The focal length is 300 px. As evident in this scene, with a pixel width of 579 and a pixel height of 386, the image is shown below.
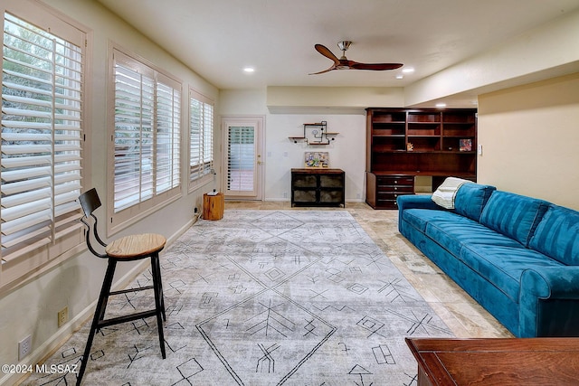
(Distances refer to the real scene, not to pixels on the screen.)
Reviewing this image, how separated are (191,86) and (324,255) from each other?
3.58 metres

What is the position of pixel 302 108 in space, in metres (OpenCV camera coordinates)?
(0.32, -2.02, 7.32)

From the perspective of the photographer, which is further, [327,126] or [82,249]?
[327,126]

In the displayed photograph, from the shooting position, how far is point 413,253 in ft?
13.1

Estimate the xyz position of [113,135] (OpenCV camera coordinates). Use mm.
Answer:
(-1630, -536, 2816)

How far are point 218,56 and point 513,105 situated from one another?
13.0 feet

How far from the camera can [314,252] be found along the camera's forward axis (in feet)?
13.2

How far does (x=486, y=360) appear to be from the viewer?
38.4 inches

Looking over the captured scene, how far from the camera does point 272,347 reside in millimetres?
2066

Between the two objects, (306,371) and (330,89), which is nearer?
(306,371)

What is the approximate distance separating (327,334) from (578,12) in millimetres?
3448

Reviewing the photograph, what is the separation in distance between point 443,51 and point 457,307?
3.22 meters

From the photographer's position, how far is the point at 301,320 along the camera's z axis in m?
2.41

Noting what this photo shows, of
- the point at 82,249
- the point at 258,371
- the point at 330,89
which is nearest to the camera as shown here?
the point at 258,371

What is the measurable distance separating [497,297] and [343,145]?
5456 mm

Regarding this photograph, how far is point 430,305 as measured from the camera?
268 cm

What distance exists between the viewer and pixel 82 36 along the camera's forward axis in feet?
7.67

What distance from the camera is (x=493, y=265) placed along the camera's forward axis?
2467mm

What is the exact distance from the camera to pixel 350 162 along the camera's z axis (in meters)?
7.51

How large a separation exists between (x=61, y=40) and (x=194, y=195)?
356 centimetres

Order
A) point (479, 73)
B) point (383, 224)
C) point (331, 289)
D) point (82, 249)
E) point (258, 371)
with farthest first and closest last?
point (383, 224) > point (479, 73) > point (331, 289) > point (82, 249) > point (258, 371)

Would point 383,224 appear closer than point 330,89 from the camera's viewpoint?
Yes

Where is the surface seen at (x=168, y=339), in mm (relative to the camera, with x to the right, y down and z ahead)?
(-844, 1024, 2125)
